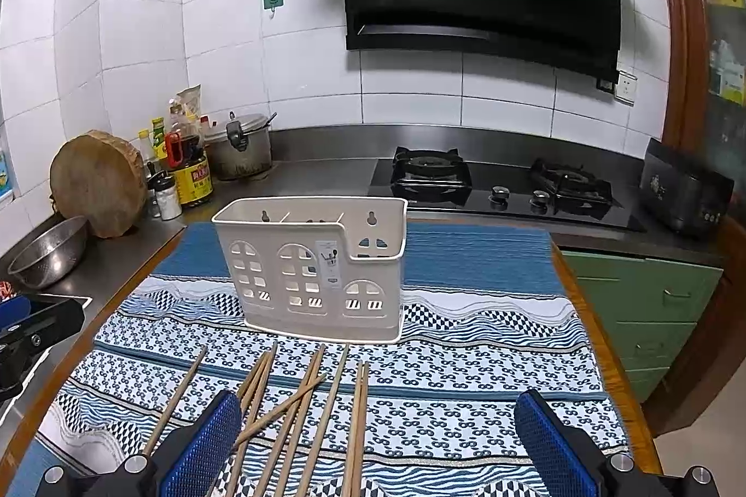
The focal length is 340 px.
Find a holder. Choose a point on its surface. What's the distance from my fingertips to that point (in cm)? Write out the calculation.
Where the fingertips would meet: pixel (377, 392), depth ≈ 12.9 cm
Holder: pixel (316, 266), depth ≈ 31.1 cm
Forward = object depth - fingertip depth = 31.1 - 12.9 = 18.2 cm
Right of the fingertips ≈ -5.5 cm
Down from the fingertips ≈ -6.7 cm
Distance = √(forward² + right² + down²) = √(18.2² + (-5.5)² + (-6.7)²) = 20.2 cm
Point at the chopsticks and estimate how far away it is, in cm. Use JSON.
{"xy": [289, 463], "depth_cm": 25.3}
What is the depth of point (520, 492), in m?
0.222
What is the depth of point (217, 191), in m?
0.885
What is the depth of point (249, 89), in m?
0.950
